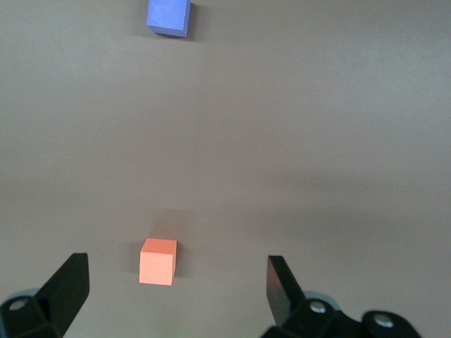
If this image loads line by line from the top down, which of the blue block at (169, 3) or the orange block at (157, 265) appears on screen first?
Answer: The blue block
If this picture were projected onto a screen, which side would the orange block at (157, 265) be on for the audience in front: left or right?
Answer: Left
